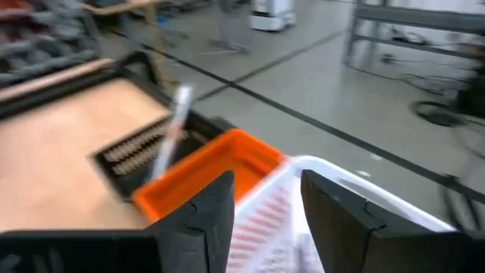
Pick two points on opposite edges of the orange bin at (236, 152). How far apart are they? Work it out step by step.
Physical size ≈ 15.5 cm
Edge pixels: (150, 219), (266, 144)
Size in the image = √((266 - 150)² + (219 - 144)²) = 138 px
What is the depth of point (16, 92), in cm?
61.5
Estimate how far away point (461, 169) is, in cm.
137.3
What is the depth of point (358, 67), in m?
2.493
